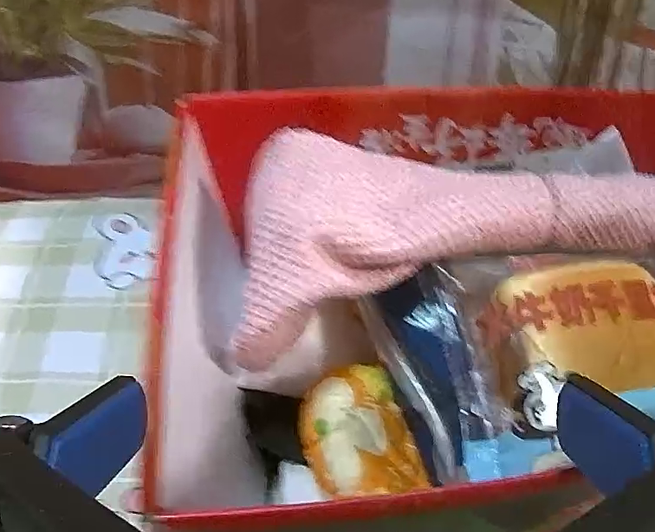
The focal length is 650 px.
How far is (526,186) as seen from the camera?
241 millimetres

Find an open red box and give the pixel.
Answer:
(326, 511)

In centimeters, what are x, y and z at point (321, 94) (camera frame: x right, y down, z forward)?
(-0.4, -8.6, 31.6)

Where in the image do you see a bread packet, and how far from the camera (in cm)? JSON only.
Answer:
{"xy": [586, 328], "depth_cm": 20.6}

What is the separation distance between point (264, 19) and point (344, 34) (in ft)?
0.217

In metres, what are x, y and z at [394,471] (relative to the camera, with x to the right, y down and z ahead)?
(0.021, 0.065, 0.196)

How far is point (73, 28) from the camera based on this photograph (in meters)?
0.491

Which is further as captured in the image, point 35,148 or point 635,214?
point 35,148

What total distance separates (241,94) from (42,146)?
0.328m

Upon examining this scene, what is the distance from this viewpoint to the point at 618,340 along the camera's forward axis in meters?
0.204

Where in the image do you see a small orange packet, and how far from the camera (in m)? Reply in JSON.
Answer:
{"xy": [361, 434], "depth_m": 0.206}

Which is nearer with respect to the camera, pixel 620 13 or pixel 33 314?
pixel 33 314

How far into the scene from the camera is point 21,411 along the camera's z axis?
29.8 centimetres

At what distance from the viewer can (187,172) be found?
260 mm

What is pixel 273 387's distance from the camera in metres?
0.235

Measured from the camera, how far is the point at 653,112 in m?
0.337

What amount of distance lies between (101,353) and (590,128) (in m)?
0.300

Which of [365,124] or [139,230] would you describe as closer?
[365,124]

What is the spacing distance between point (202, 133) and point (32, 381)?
161 millimetres

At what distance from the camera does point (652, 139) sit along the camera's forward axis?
1.141 ft

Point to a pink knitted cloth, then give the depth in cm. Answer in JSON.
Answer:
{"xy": [448, 225], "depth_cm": 22.8}
